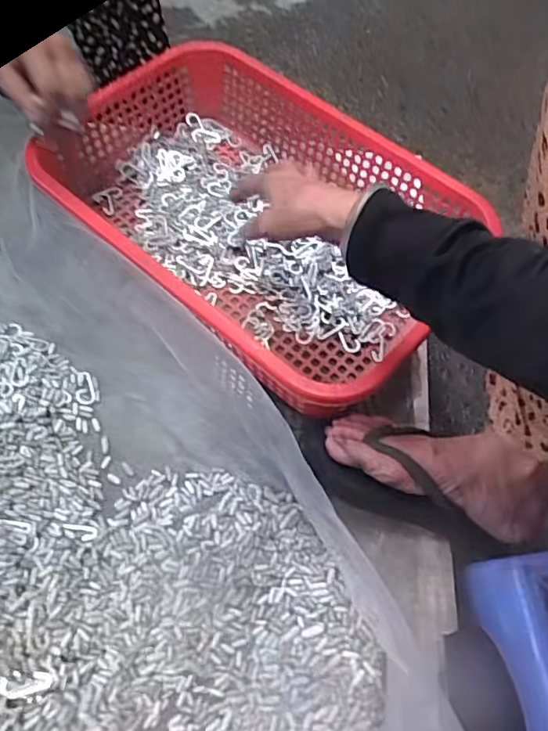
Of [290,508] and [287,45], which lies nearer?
[290,508]

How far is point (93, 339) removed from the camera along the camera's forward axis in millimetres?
597

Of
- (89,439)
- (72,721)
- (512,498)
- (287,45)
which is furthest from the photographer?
(287,45)

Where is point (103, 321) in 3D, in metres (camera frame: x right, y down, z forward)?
(-0.175, -0.045, 0.588)

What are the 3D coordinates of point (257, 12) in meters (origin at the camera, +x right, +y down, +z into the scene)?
(-0.032, -0.707, 1.147)

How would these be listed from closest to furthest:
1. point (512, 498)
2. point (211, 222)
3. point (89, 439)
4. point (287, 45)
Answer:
point (512, 498), point (89, 439), point (211, 222), point (287, 45)

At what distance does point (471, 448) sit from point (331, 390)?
13.2cm

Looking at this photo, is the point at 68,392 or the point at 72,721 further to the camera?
the point at 68,392

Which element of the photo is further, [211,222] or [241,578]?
[211,222]

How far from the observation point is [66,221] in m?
0.571

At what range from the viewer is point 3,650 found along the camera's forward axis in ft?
1.463

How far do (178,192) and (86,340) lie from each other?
9.19 inches

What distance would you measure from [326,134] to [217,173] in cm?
15.0

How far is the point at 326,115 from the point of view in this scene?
64.8 cm

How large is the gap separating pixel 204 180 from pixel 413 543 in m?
0.491

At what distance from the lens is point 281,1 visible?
44.77 inches

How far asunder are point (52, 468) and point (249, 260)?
0.310 meters

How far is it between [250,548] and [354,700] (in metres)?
0.142

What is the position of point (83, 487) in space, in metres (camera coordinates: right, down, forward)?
(-0.179, 0.114, 0.536)

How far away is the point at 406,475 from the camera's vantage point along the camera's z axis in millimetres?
490

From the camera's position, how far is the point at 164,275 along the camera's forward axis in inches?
21.03

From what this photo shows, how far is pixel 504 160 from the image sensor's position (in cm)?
100.2

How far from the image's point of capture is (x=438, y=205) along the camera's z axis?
2.051 feet
